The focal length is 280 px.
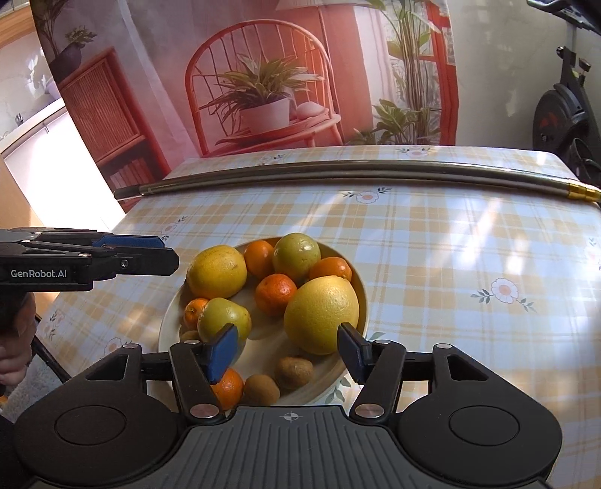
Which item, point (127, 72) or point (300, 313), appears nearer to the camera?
point (300, 313)

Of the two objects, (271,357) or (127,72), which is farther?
(127,72)

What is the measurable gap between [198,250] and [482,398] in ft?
1.211

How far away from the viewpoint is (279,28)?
21.07 inches

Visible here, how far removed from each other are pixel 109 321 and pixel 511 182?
591 millimetres

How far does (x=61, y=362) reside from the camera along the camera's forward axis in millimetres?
285

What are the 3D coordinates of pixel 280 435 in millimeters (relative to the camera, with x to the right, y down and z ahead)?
(-2, 34, 49)

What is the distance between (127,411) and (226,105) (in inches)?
30.46

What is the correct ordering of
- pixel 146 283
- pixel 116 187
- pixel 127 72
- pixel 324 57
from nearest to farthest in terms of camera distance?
pixel 146 283 → pixel 127 72 → pixel 324 57 → pixel 116 187

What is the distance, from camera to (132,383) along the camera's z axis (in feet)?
0.196

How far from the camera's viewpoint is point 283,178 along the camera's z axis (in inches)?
17.26

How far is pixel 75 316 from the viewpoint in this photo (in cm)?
34.8

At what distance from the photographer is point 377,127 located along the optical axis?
2.631 feet

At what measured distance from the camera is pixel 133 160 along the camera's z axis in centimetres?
67.3

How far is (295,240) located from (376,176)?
19.5 centimetres

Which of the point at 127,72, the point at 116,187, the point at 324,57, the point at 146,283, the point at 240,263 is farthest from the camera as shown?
the point at 116,187

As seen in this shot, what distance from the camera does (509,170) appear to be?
28.5 cm

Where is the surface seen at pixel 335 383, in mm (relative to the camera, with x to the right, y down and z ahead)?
(32, 83, 181)

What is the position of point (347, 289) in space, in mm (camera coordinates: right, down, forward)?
(44, 19, 208)

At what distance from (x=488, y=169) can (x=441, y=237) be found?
5.85 inches

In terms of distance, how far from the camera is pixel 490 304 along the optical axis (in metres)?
0.206

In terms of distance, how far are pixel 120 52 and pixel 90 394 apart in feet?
2.614

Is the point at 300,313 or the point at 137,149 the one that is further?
the point at 137,149
